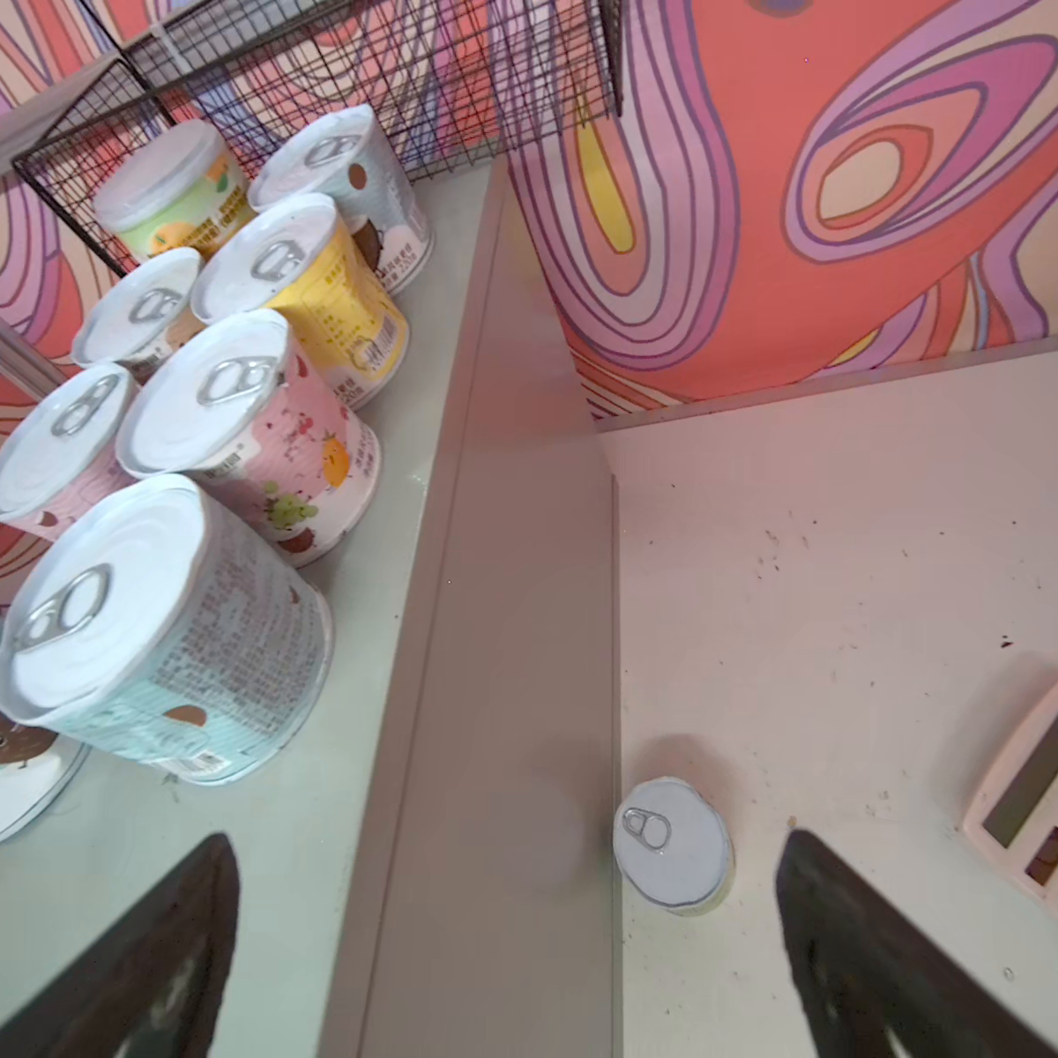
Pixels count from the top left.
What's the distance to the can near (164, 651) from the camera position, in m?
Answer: ~0.155 m
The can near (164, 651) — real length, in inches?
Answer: ~3.9 in
